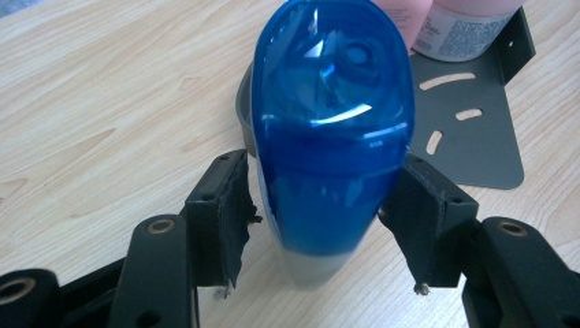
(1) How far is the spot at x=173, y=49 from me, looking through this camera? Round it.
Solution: approximately 28 centimetres
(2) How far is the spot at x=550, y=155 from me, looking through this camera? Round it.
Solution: approximately 24 centimetres
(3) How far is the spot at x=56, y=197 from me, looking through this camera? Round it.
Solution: approximately 22 centimetres
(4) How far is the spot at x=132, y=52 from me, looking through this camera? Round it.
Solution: approximately 28 centimetres
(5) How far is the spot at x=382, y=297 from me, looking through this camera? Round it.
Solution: approximately 19 centimetres
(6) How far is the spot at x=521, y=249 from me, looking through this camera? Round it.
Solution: approximately 6 centimetres
